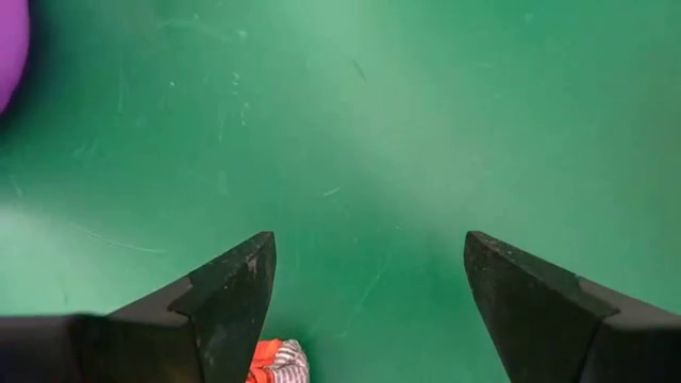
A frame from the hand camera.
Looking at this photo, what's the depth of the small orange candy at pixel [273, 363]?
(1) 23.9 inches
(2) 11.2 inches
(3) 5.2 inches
(3)
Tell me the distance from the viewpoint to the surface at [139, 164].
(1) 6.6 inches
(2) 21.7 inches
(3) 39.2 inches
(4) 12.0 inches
(1)
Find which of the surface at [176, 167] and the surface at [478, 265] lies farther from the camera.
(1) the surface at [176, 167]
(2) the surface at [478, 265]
(1)
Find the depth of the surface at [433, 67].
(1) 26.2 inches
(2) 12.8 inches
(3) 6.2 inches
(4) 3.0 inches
(3)
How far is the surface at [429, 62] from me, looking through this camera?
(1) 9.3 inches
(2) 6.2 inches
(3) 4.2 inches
(2)
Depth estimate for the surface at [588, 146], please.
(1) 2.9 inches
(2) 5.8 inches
(2)
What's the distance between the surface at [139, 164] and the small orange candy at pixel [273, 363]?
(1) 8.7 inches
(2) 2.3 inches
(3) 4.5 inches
(3)
